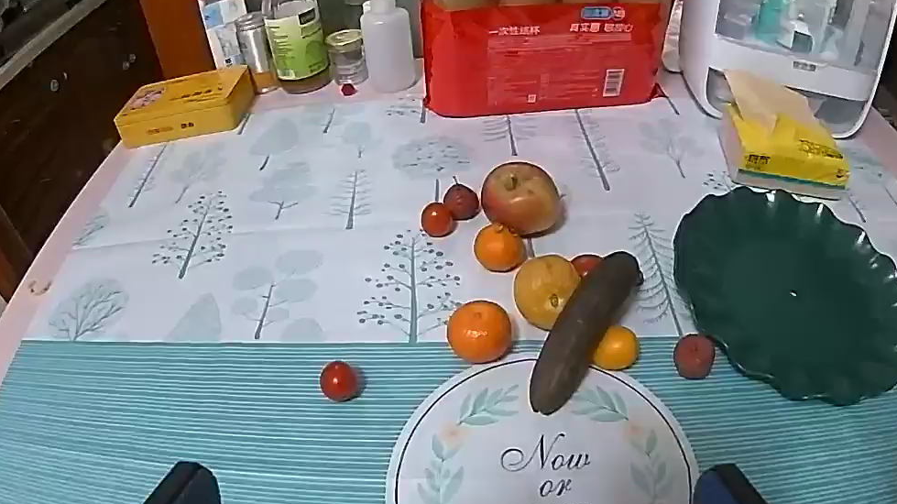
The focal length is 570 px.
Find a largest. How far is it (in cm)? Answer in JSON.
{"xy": [479, 331], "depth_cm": 39.1}
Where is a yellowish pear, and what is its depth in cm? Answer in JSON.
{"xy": [546, 289], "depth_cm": 39.9}
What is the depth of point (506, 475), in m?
0.35
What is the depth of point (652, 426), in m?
0.37
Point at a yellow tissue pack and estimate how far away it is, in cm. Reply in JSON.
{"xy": [782, 140], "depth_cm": 49.3}
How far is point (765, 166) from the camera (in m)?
0.51
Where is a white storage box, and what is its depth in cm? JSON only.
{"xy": [792, 4], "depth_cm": 53.0}
